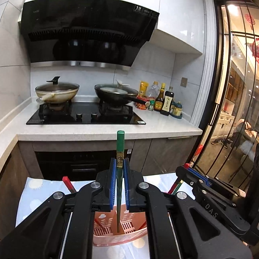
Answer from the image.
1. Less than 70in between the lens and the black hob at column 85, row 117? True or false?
true
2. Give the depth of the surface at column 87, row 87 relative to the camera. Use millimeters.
1010mm
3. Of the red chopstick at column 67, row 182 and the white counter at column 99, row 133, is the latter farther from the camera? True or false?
true
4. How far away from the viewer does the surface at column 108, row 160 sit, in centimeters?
73cm
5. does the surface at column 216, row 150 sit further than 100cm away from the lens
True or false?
true
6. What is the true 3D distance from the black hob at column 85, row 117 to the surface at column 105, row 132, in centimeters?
20cm
